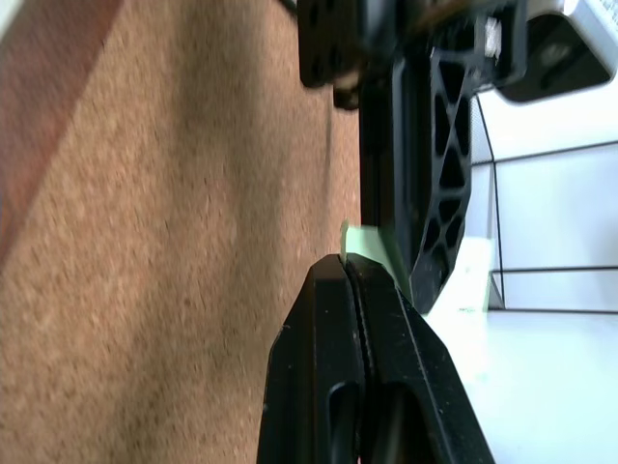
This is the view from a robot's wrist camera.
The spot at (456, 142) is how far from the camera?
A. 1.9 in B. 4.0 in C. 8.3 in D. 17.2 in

B

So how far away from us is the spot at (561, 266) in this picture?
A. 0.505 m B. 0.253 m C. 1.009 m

A

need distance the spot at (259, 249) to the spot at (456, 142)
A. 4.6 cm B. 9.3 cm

B

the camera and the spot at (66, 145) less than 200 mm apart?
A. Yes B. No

A

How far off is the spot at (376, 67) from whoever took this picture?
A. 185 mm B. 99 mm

B

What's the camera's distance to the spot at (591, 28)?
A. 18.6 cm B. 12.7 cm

B

